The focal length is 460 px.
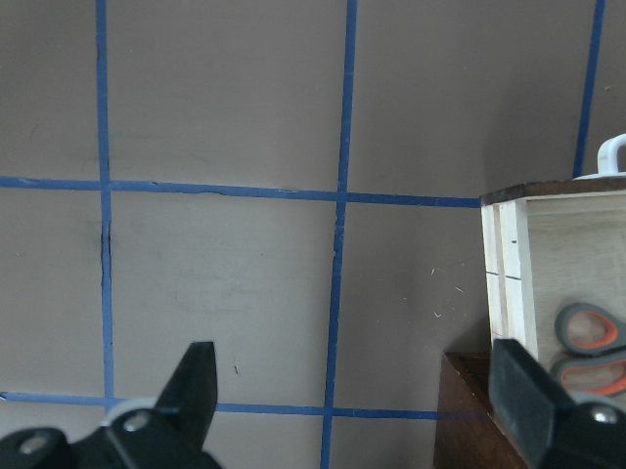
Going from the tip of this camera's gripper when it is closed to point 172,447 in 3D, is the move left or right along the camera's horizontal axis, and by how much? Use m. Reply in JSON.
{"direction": "left", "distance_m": 0.039}

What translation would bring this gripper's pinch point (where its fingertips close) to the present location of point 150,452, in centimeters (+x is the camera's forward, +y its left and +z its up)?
(-7.5, 4.3, -0.2)

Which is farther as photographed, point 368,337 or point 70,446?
point 368,337

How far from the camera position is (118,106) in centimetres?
44.9

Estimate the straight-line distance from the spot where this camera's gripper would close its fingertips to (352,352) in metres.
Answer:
0.347

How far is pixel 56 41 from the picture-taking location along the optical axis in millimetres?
439

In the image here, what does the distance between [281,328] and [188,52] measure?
0.294 m

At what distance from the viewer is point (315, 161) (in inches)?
18.15

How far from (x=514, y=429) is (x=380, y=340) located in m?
0.371

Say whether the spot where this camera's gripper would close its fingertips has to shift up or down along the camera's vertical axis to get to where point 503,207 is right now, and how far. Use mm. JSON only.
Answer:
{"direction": "up", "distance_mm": 58}

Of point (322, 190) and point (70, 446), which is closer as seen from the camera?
point (70, 446)

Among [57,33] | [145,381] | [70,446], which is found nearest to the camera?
[70,446]

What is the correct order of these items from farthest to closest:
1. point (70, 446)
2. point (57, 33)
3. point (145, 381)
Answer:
point (145, 381), point (57, 33), point (70, 446)

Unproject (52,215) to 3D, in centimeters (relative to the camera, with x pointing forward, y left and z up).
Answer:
(46.5, 27.4, 1.8)

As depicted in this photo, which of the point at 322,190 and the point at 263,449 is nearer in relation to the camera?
the point at 322,190

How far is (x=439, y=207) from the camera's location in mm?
470

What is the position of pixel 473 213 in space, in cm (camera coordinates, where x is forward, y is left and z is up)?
(47.1, -15.8, 2.0)

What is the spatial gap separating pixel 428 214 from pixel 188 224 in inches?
9.73

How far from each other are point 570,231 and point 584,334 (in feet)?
0.277

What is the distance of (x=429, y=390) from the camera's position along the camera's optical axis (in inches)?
19.73

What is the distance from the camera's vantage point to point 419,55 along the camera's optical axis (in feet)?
1.463

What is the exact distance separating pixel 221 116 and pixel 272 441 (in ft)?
1.162

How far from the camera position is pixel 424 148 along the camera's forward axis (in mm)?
460

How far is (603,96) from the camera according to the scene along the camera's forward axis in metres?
0.455

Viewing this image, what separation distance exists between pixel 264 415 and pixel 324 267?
180 mm

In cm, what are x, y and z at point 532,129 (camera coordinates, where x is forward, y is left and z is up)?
(45.9, -21.3, 10.4)

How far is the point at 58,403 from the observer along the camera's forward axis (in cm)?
49.7
